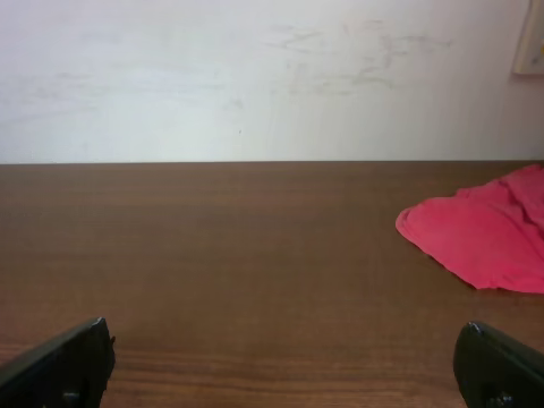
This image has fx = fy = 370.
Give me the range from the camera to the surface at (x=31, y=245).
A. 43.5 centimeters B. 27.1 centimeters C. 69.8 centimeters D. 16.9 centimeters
A.

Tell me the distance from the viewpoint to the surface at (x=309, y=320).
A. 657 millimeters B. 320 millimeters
B.

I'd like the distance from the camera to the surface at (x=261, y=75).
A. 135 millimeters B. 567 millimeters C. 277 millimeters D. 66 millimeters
B.

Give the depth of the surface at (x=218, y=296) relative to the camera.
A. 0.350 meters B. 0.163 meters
A.

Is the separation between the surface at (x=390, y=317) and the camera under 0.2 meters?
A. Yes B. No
B.

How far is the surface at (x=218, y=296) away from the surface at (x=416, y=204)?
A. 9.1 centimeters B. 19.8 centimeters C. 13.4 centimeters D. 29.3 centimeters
D.

